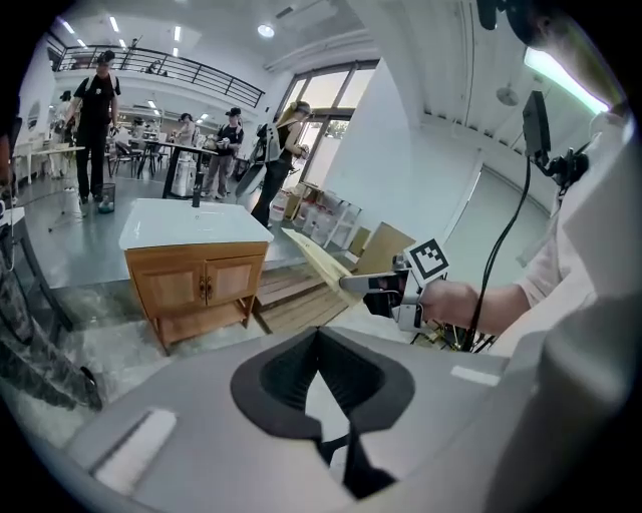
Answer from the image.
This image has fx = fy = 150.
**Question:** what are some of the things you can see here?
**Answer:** a small cabinet, people, tables, boxes, a railing, a hand-held gripper

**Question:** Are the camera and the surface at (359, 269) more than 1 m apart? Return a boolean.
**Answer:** True

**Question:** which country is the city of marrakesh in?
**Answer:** morocco

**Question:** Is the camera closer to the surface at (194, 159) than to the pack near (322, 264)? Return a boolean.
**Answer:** False

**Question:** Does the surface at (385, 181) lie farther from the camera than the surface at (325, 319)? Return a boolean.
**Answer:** True

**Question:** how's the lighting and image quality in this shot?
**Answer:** bright indoors, a bit soft, with fisheye distortion and dark corners

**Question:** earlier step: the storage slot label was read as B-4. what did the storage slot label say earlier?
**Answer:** the storage slot label said B-4.

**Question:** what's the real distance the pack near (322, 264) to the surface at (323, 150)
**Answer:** Around 3.95 m.

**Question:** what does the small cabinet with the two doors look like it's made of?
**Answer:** the cabinet looks like it's made of wood, with a white top.

